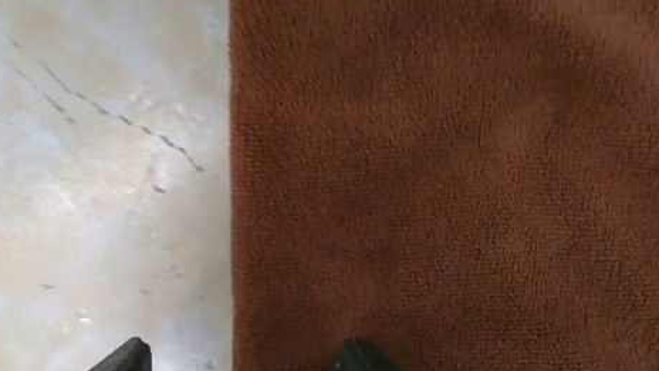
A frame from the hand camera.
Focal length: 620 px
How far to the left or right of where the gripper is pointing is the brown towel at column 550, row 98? 2.9 in to the right
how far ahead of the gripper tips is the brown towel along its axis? 1.8 in
